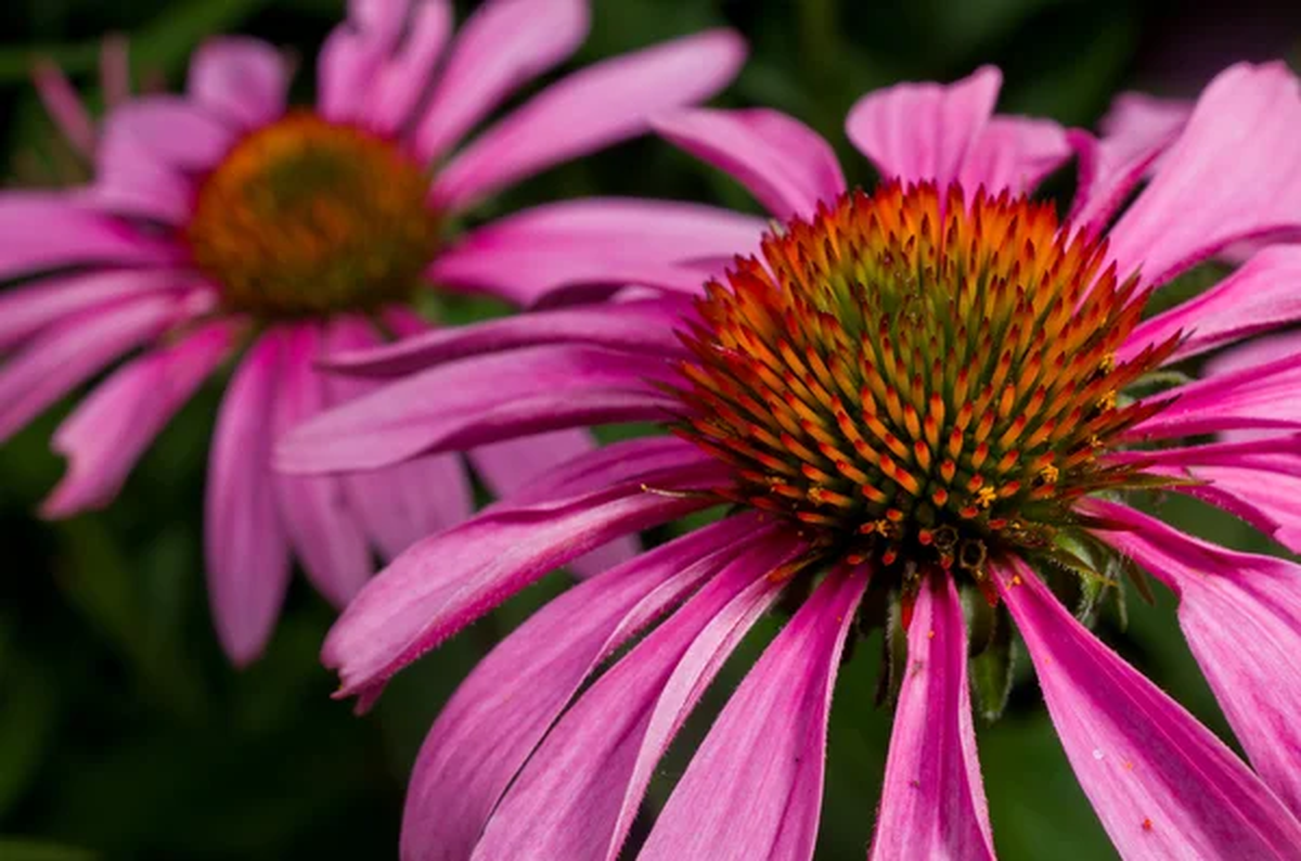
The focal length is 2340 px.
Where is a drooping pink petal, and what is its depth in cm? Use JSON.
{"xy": [499, 564], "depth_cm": 14.8}
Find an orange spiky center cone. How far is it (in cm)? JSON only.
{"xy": [918, 376], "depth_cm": 15.6}
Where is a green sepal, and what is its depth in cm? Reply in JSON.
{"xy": [892, 656], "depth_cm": 14.5}
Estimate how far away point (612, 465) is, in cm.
16.3
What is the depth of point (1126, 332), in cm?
15.5
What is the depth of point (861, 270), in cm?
16.2
